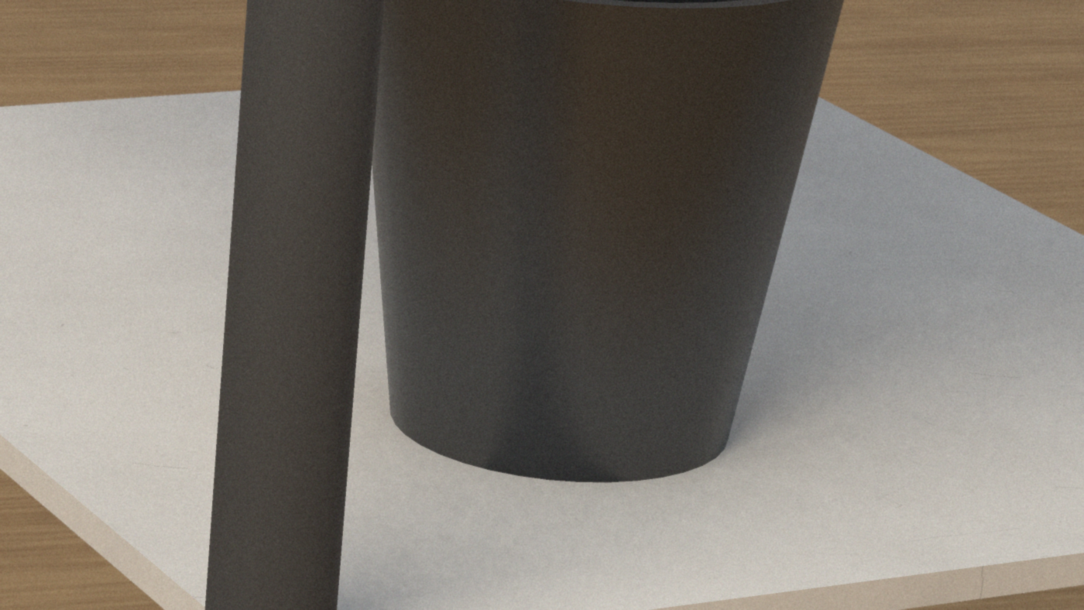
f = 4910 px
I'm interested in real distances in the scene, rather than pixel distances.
[INFO] point-to-point distance the spot at pixel (x=955, y=377)–the spot at pixel (x=475, y=424): 0.11 m.
[INFO] point-to-point distance the spot at pixel (x=807, y=179)–the spot at pixel (x=100, y=88): 1.08 m.
[INFO] point-to-point distance the spot at pixel (x=645, y=377)–the spot at pixel (x=652, y=533): 0.03 m.
[INFO] the spot at pixel (x=807, y=179) depth: 0.96 m.
[INFO] viewer distance to the spot at pixel (x=149, y=299): 0.85 m.
[INFO] relative depth the spot at pixel (x=100, y=88) wrt the spot at pixel (x=645, y=377): 1.23 m.
[INFO] depth to the spot at pixel (x=652, y=533): 0.77 m.
[INFO] the spot at pixel (x=955, y=377) depth: 0.85 m.
